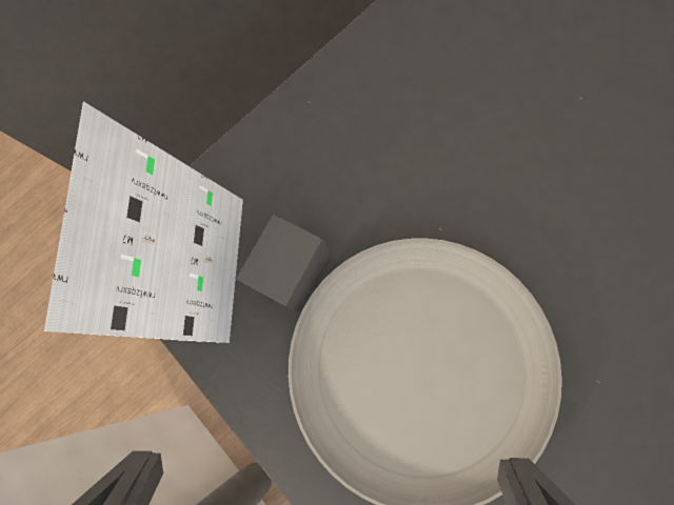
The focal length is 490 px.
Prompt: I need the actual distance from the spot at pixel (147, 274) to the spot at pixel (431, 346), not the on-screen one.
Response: 23.2 centimeters

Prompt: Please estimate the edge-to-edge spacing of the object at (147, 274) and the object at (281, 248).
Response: 1.9 centimeters

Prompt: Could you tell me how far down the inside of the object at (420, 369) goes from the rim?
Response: 1.8 centimeters

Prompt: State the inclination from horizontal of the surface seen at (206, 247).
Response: 78°

